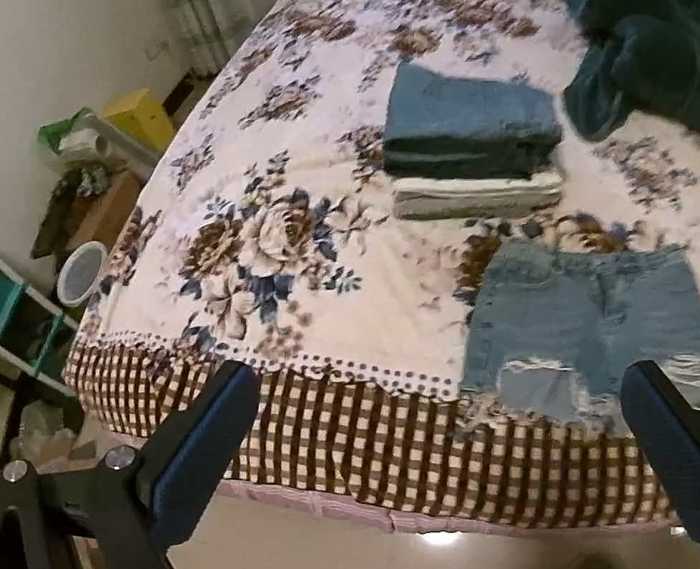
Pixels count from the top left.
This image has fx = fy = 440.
Question: Looking at this photo, is the floral bed cover located at <264, 207> or the point at <150, 22> farther from where the picture was taken? Use a full sentence.
Answer: Measured from the camera, the farther of the floral bed cover located at <264, 207> and the point at <150, 22> is the point at <150, 22>.

